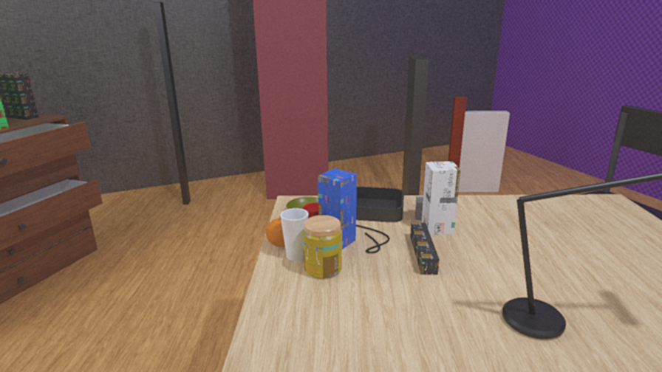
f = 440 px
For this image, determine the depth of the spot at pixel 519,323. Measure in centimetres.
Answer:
82.5 centimetres.
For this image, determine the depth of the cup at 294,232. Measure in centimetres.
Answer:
103.8 centimetres.
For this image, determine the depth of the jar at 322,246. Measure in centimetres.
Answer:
96.6 centimetres.
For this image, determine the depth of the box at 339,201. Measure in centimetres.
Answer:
107.0 centimetres.
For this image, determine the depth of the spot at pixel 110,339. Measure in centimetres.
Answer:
179.0 centimetres.
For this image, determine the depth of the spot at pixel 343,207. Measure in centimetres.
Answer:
108.5 centimetres.
